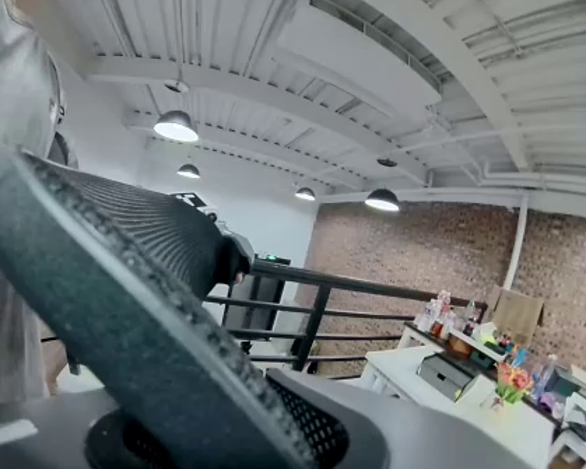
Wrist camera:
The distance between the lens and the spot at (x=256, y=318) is 24.3ft.
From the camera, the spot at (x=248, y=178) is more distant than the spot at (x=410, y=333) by 15.6ft.
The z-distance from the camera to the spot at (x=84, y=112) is 6.2ft.
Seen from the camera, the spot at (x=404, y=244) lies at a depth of 13.9ft.
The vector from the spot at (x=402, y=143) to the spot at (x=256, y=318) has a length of 22.6ft.
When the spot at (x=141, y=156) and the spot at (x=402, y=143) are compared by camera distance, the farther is the spot at (x=141, y=156).
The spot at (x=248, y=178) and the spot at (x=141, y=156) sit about 10.1ft from each other.
